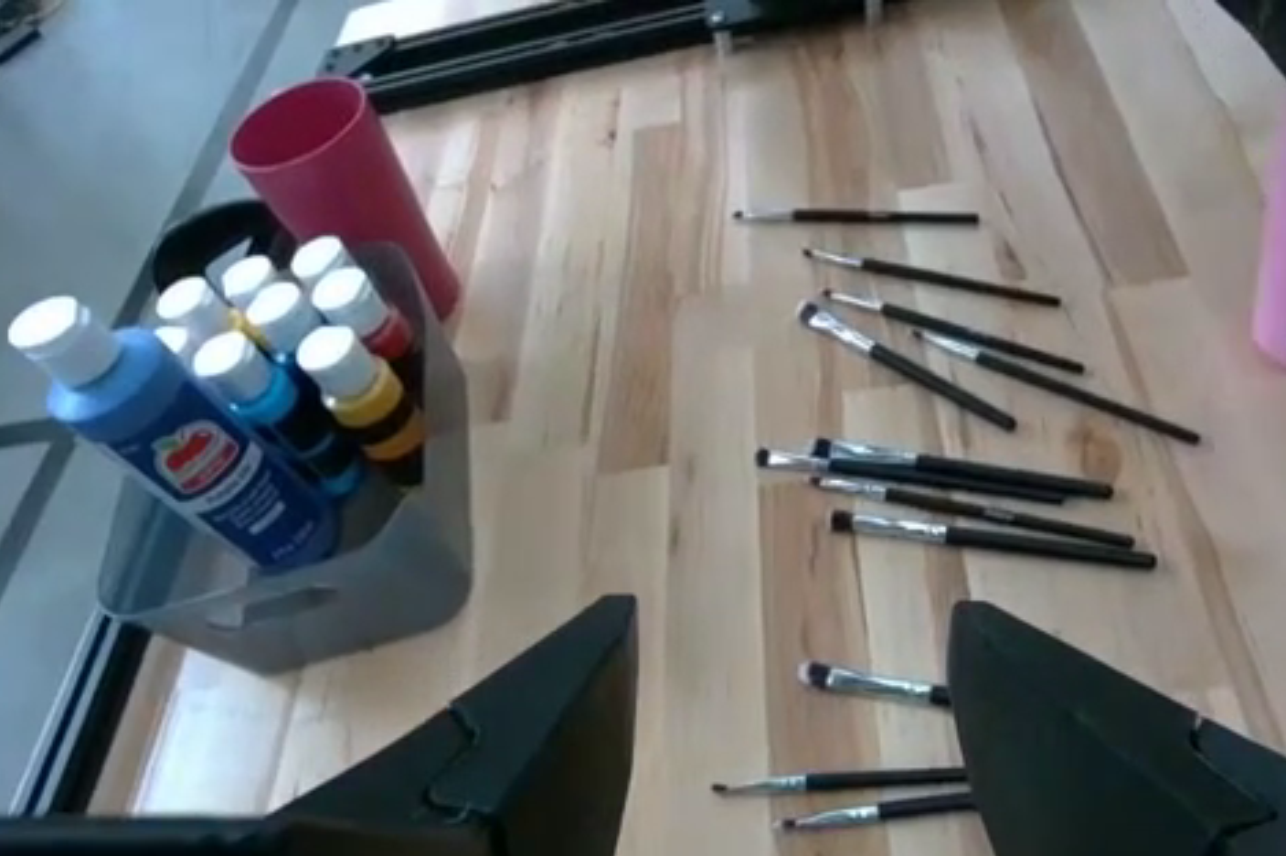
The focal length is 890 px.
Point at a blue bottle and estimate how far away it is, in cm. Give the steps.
Location: (127, 399)
Edge pixels: (142, 477), (205, 393)
Span in the image = sqrt((205 - 142)**2 + (477 - 393)**2) = 105 px
Real span ~ 4.3 cm
Distance = focal length * real span / span in the image = 890 * 4.3 / 105 = 36.4 cm
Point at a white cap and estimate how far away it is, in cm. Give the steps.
Location: (61, 338)
Edge pixels: (30, 307), (98, 375)
Span in the image = sqrt((98 - 30)**2 + (375 - 307)**2) = 96 px
Real span ~ 3.6 cm
Distance = focal length * real span / span in the image = 890 * 3.6 / 96 = 33.4 cm
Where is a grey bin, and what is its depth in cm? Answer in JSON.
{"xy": [275, 621], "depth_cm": 38.0}
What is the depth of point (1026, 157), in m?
0.509
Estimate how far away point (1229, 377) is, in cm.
40.1
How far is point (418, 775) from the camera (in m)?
0.064
